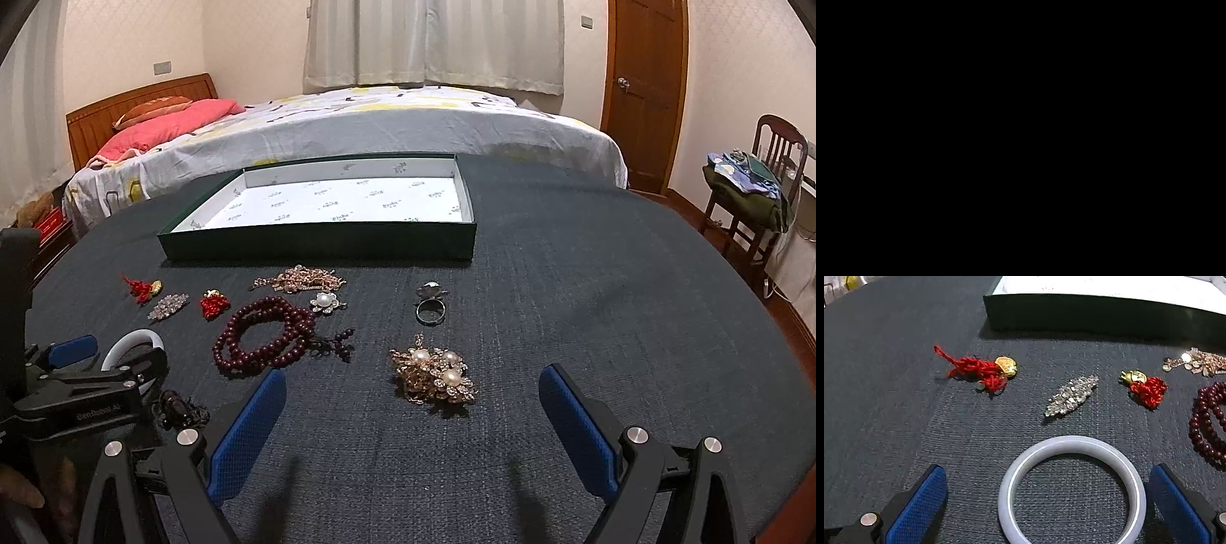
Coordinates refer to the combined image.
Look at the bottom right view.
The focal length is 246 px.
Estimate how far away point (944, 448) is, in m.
0.13
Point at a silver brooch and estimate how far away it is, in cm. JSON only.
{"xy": [1071, 395], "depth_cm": 14.7}
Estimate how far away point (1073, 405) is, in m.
0.15
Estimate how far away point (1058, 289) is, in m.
0.26
